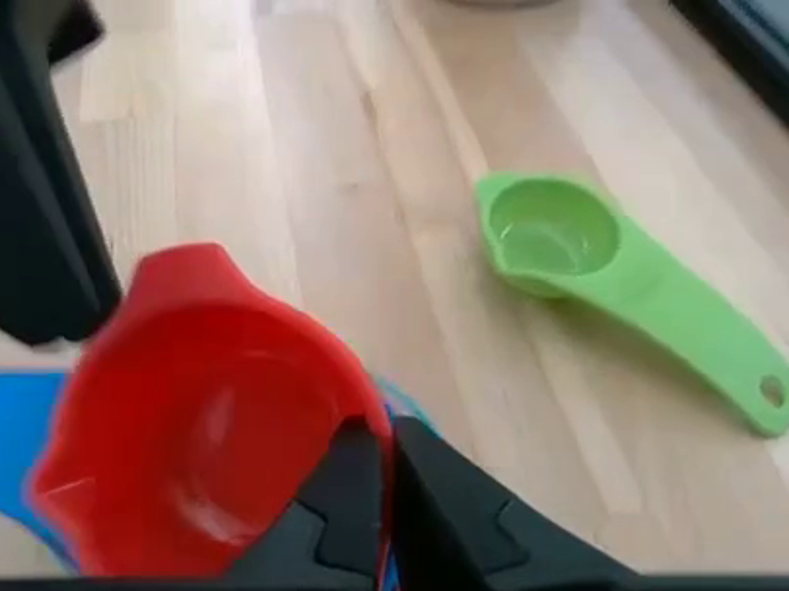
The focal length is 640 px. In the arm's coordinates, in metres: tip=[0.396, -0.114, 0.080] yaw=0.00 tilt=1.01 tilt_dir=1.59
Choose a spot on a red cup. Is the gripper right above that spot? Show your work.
Red cup: pixel (201, 420)
Going straight down, the gripper lands at: (385, 456)
Offset right in the image: about -0.036 m
Offset up in the image: about 0.014 m
Image right, in the arm's axes = (cos(yaw), sin(yaw)) = (cos(0.00), sin(0.00)) = (1.000, 0.000)
Image up, in the arm's axes = (-sin(yaw), cos(yaw)) = (0.000, 1.000)
Move = offset right * image right + offset up * image up = -0.036 * (1.000, 0.000) + 0.014 * (0.000, 1.000) = (-0.036, 0.014) m
New position = tip + move = (0.396, -0.114) + (-0.036, 0.014) = (0.360, -0.100) m
Length of the move = sqrt((-0.036)^2 + 0.014^2) = 0.039 m
Lined up (within 0.02 m)? 0.039 >= 0.02, so no
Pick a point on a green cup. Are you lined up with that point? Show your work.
Green cup: pixel (620, 292)
Going straight down, the gripper lands at: (385, 456)
Offset right in the image: about 0.089 m
Offset up in the image: about 0.096 m
Image right, in the arm's axes = (cos(yaw), sin(yaw)) = (cos(0.00), sin(0.00)) = (1.000, 0.000)
Image up, in the arm's axes = (-sin(yaw), cos(yaw)) = (0.000, 1.000)
Move = offset right * image right + offset up * image up = 0.089 * (1.000, 0.000) + 0.096 * (0.000, 1.000) = (0.089, 0.096) m
New position = tip + move = (0.396, -0.114) + (0.089, 0.096) = (0.485, -0.018) m
Length of the move = sqrt(0.089^2 + 0.096^2) = 0.131 m
Lined up (within 0.02 m)? 0.131 >= 0.02, so no
